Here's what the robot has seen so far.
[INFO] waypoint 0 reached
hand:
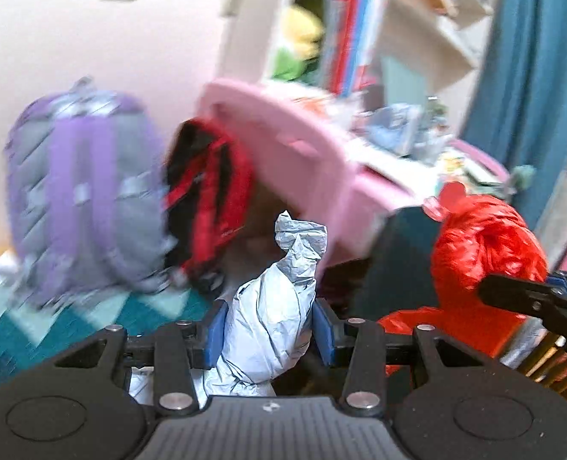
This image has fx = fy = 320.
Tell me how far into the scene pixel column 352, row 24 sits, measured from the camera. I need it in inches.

24.2 inches

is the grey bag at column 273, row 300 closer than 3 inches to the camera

No

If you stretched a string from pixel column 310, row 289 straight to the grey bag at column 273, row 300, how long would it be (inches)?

0.7 inches

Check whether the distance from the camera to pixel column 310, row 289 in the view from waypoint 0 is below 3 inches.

No

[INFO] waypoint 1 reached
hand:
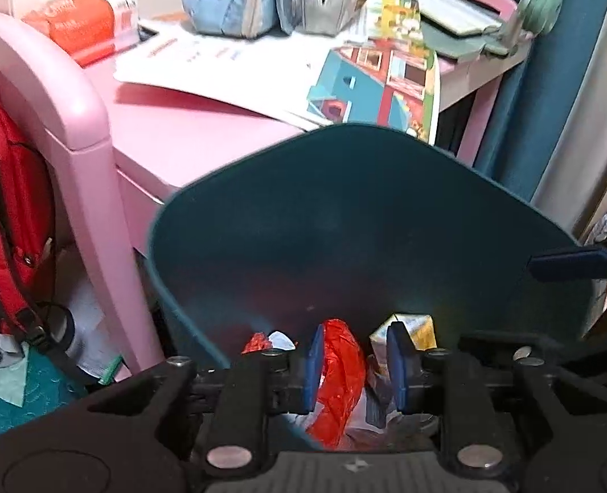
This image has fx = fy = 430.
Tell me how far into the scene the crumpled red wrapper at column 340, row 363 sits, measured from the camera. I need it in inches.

15.5 inches

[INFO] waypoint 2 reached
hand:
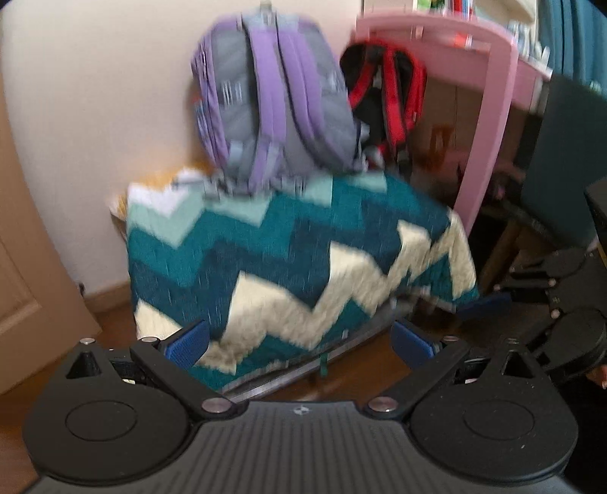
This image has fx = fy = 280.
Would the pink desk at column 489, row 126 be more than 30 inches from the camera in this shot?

No

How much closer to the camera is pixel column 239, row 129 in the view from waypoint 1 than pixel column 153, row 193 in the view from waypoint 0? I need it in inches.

13.3 inches

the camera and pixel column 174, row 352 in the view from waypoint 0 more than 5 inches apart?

No

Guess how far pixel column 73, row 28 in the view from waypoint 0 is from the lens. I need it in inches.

18.2 inches

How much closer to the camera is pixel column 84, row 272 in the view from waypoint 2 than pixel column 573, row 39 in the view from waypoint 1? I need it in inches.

8.0 inches

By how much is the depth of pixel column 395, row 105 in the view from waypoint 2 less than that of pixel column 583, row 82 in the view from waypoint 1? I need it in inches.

13.8 inches

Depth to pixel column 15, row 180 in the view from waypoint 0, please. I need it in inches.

17.9 inches

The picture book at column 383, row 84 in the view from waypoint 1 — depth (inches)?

13.9 inches

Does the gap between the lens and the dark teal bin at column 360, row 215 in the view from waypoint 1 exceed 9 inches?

Yes

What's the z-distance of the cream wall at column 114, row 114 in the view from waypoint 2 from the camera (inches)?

19.7 inches

